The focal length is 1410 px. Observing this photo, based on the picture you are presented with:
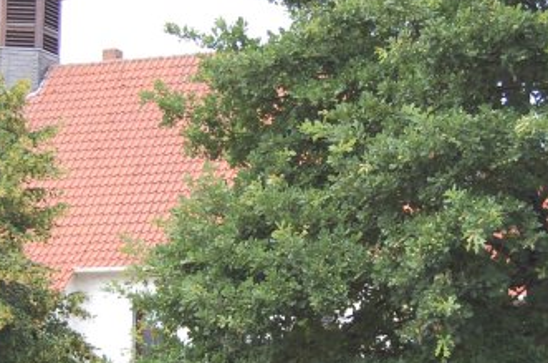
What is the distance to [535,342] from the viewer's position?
12271 mm

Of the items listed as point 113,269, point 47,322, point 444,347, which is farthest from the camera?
point 113,269

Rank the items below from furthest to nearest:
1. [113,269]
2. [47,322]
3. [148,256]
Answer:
1. [113,269]
2. [47,322]
3. [148,256]

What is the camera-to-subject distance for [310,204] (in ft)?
41.4

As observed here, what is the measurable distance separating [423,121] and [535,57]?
161 centimetres

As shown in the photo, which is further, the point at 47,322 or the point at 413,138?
the point at 47,322

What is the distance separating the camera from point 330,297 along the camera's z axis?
11.9m

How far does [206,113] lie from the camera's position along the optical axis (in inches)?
586

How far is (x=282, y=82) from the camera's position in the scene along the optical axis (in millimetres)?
13999

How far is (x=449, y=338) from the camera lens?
439 inches

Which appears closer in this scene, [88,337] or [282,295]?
[282,295]

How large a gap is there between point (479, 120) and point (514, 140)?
14.3 inches

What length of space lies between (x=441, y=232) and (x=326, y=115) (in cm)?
228

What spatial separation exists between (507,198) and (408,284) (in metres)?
1.14

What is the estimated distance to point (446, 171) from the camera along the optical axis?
39.4 feet

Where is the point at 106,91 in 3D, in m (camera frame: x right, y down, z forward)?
(-4.47, -2.39, 37.93)

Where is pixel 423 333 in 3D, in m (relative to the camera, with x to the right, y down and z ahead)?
(1.22, 1.24, 11.47)

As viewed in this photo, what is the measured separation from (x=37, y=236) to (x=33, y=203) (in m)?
0.66

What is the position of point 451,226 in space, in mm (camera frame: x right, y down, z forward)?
(1421, 359, 11285)

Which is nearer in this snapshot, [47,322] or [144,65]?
[47,322]

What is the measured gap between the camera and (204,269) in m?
13.1

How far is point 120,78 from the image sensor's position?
38.3 metres

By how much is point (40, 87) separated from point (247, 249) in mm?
27444
